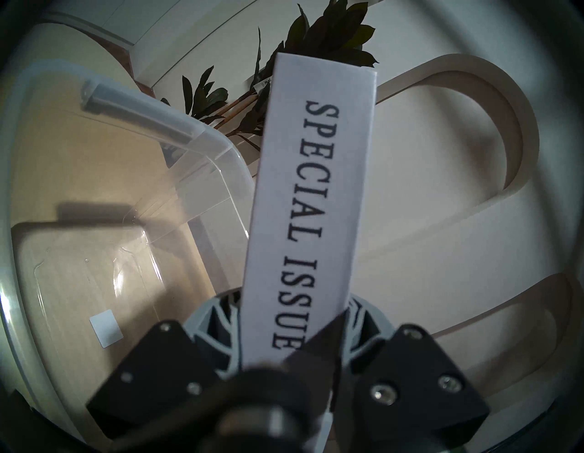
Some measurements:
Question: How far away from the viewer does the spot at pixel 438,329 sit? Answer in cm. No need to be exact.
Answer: 105 centimeters

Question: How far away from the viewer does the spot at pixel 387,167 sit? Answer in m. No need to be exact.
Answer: 1.26 meters

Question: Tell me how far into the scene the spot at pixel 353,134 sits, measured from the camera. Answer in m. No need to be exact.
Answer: 0.08 meters

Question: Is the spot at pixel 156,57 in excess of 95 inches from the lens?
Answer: no

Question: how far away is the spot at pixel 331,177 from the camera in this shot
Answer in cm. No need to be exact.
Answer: 8 centimeters

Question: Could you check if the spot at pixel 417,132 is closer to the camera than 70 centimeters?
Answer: no

